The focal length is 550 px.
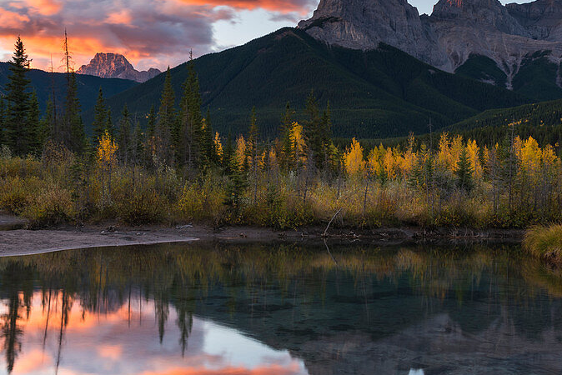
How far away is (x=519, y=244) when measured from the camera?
28187mm

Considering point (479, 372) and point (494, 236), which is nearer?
point (479, 372)

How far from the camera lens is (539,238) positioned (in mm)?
22870

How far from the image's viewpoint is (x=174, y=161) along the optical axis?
4852cm

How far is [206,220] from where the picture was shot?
3123cm

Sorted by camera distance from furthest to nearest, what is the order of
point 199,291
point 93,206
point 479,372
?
point 93,206, point 199,291, point 479,372

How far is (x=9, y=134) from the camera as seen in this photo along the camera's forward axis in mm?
57453

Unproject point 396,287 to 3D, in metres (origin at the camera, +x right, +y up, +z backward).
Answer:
(3.42, -2.97, -16.16)

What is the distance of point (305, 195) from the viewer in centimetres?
3176

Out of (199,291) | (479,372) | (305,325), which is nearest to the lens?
(479,372)

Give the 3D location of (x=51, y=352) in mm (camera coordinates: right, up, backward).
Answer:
(-3830, -2787, -9916)

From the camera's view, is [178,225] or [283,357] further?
[178,225]

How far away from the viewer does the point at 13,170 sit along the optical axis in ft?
120

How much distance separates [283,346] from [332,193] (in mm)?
24607

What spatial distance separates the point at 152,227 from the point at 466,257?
1609 cm

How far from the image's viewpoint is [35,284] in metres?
15.6

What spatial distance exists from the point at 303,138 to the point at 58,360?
2534 inches

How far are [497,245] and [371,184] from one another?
14.1 meters

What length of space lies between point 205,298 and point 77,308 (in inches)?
115

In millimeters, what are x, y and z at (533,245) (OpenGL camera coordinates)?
(10998, -2548, -23192)

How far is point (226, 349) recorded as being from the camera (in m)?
10.1

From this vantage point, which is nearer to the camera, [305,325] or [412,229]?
[305,325]

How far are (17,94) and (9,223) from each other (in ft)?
97.7
